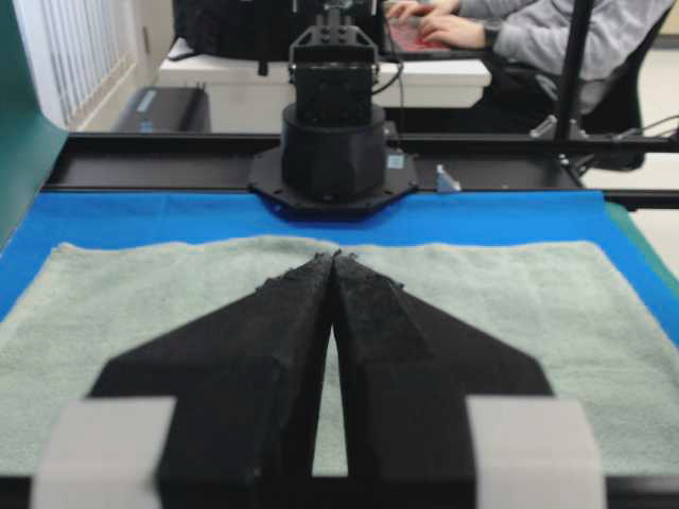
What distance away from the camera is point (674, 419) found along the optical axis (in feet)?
0.289

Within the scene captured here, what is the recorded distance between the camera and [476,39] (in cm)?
154.8

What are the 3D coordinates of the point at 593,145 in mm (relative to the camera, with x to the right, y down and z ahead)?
(341, -134, 863)

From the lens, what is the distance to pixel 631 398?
0.088m

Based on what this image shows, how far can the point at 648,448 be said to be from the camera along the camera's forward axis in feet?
0.291

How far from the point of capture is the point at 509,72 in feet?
4.924

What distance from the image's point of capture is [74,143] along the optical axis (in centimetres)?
86.0

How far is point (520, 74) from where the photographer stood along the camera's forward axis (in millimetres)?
1499

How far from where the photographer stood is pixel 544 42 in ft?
4.825

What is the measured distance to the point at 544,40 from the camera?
1471 mm
